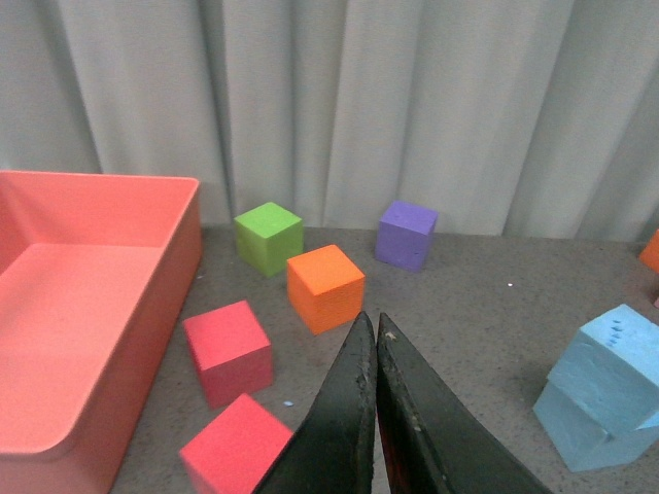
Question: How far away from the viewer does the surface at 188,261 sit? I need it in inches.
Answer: 18.6 in

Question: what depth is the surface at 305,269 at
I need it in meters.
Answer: 0.428 m

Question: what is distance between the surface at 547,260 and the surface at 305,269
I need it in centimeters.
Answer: 36.4 cm

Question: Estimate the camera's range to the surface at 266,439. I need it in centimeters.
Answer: 27.8 cm

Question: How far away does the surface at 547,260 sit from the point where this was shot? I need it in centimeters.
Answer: 57.6 cm

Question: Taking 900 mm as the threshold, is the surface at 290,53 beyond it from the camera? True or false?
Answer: false

